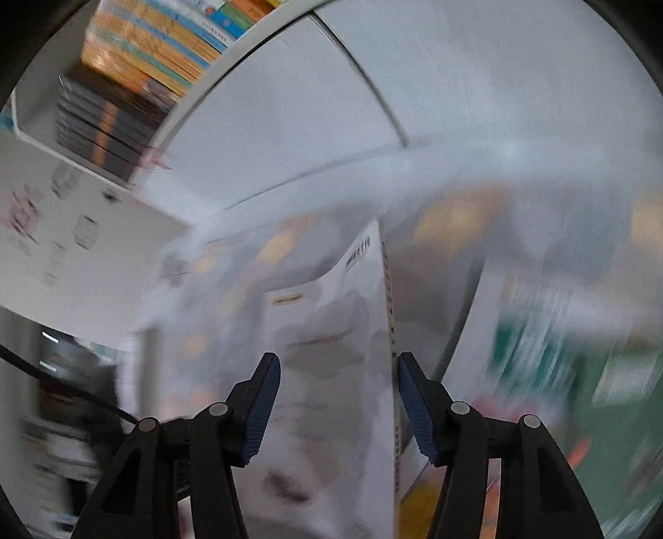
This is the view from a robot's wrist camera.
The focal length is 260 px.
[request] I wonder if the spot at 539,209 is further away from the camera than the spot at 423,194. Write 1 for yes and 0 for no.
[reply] 0
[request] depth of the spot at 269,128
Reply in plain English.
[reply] Depth: 23.6cm.
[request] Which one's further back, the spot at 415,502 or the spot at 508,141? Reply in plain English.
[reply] The spot at 508,141, it's more distant.
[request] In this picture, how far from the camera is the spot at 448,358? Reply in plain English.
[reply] Roughly 14.7cm from the viewpoint.
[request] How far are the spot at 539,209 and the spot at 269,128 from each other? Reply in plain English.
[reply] Roughly 27.5cm in a straight line.
